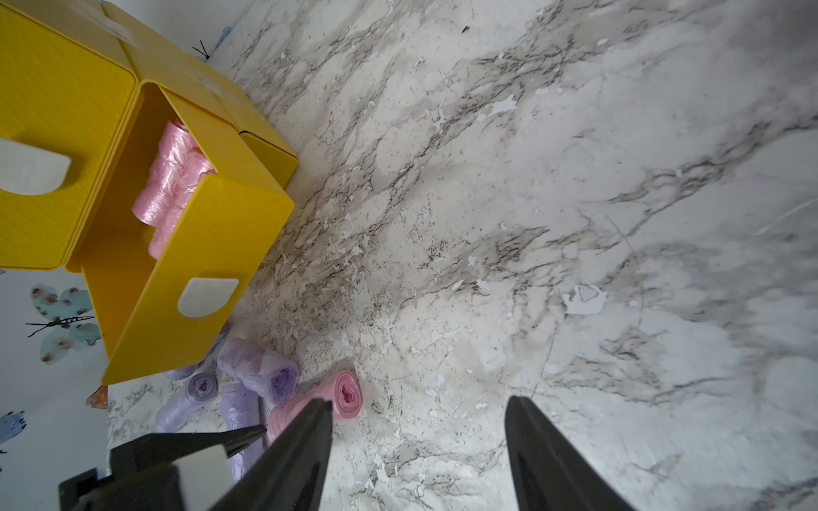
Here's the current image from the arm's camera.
The Euclidean distance from the gripper fingertips to the open yellow drawer located at (x=212, y=247) is 18.7 cm.
